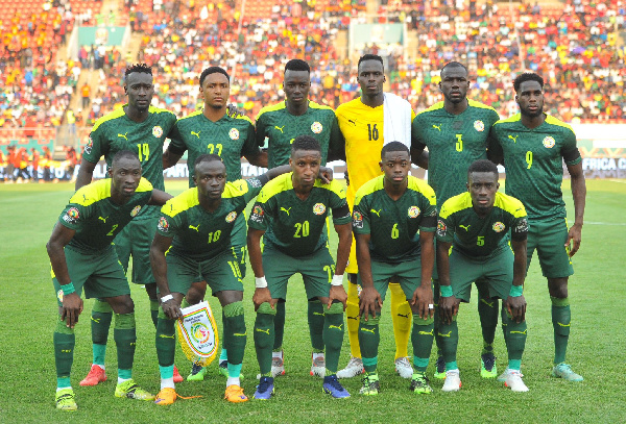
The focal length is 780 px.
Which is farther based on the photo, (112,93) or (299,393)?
(112,93)

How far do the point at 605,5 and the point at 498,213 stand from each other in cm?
3891

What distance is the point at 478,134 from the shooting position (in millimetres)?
7074

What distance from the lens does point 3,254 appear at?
14.7 metres

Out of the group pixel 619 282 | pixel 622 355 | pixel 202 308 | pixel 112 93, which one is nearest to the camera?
pixel 202 308

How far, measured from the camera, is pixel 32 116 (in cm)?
3719

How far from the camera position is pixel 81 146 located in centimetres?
3294

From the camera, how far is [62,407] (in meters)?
5.96

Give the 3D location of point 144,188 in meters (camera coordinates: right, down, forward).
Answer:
(-1.39, -0.20, 6.46)

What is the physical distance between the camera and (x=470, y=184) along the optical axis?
641 centimetres

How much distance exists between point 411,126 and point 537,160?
1.23m

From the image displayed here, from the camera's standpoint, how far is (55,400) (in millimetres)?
6105

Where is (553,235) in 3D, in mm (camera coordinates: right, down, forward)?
(2131, 213, 6938)

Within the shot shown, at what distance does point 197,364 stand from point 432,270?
2.16 metres

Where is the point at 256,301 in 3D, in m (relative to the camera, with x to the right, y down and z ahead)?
(-0.47, 0.74, 6.49)

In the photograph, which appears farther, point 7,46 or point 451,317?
point 7,46

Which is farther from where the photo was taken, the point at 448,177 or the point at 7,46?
the point at 7,46

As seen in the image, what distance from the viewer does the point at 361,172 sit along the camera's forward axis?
745cm

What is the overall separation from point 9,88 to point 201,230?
35.8 meters

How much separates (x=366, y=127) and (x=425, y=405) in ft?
8.93

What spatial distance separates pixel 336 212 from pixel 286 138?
105cm

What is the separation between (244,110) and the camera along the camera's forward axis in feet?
119

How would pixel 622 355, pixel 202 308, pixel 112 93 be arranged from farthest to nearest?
pixel 112 93 → pixel 622 355 → pixel 202 308
